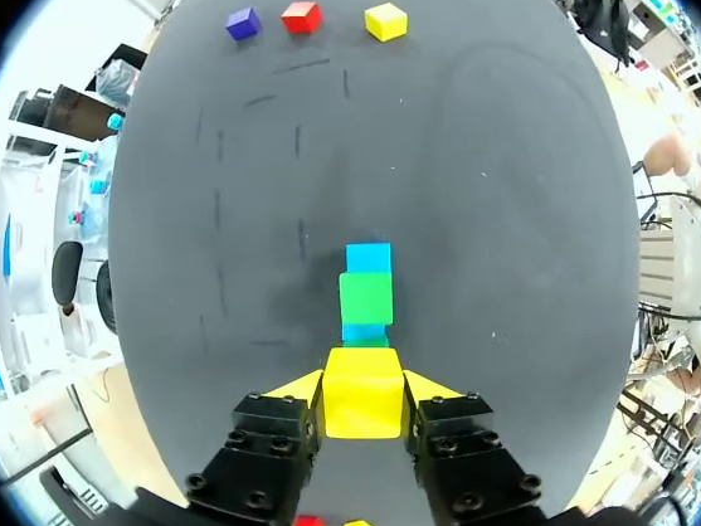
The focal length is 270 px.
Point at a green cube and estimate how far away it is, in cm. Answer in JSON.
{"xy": [365, 292], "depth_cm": 15.0}
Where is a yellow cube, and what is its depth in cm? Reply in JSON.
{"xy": [363, 380], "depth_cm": 9.4}
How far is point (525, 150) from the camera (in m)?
0.189
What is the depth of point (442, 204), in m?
0.201
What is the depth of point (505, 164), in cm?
19.3
